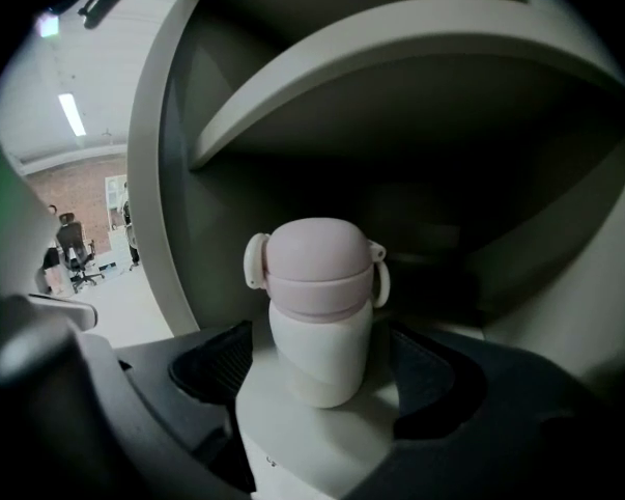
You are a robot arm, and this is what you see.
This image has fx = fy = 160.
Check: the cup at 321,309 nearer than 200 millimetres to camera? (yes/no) Yes
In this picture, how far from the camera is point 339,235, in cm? Approximately 7.9 centimetres.
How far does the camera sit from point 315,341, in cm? Estimated at 8.3 centimetres.
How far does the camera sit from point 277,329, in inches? It's roughly 3.7 inches from the lens.
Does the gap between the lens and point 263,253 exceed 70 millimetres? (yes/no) Yes
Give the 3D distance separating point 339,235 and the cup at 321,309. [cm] It's about 3.9 centimetres.
